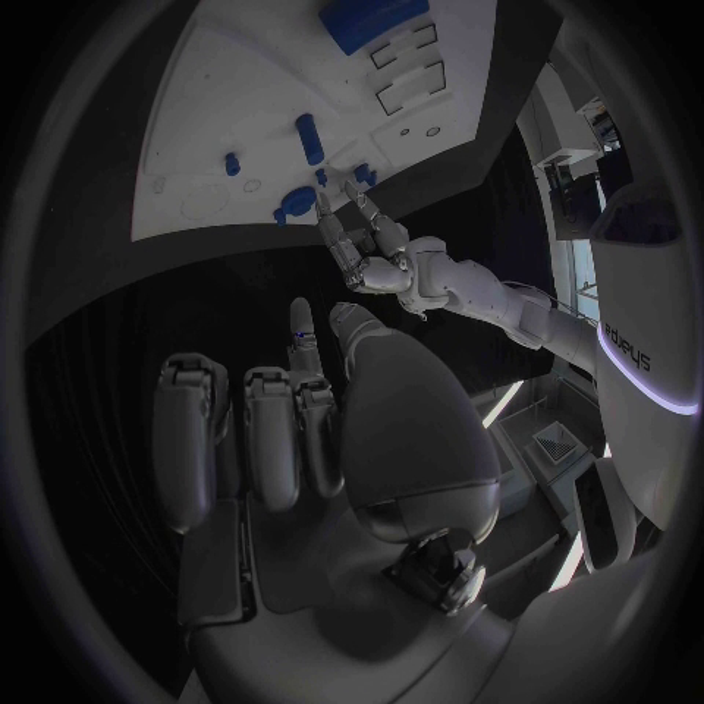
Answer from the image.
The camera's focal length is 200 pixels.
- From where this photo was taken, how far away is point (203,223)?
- 21.4 centimeters
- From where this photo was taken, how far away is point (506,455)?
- 176.0 centimeters
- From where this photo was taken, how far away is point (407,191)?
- 44.4 centimeters
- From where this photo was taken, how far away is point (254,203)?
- 24.1 centimeters
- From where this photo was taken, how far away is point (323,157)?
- 14.4 centimeters
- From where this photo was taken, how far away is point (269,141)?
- 14.1 centimeters
